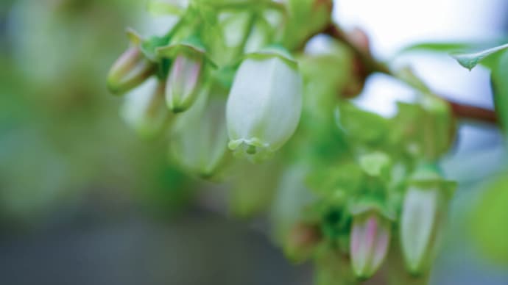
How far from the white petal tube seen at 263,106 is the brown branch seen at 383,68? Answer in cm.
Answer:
Close to 2.3 cm.
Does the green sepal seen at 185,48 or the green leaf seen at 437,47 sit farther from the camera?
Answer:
I'd go with the green leaf.
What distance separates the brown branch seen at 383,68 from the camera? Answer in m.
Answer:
About 0.104 m from the camera.
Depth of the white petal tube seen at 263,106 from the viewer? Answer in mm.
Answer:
About 85 mm.
